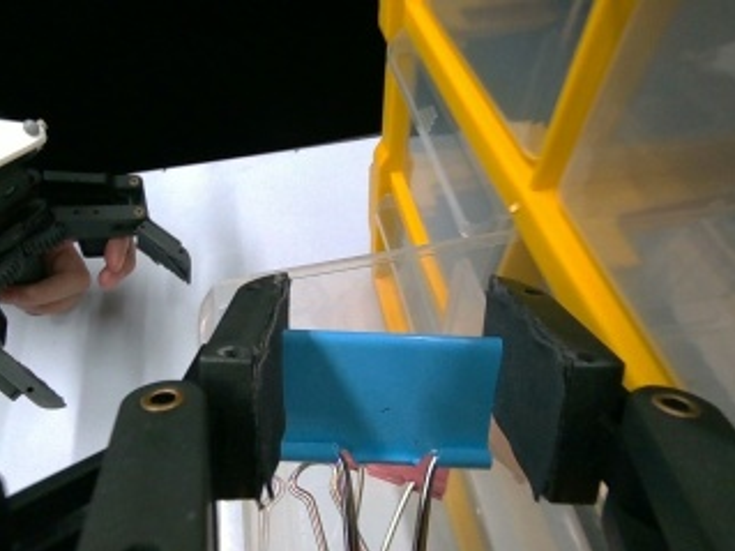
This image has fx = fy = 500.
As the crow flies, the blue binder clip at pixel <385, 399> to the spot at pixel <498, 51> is 0.12 metres.
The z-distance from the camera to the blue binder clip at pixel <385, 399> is 0.08 metres.
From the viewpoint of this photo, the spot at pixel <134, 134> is 0.57 metres away.
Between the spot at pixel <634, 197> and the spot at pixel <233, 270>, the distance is 0.33 metres.
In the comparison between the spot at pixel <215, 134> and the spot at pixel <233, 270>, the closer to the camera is the spot at pixel <233, 270>.
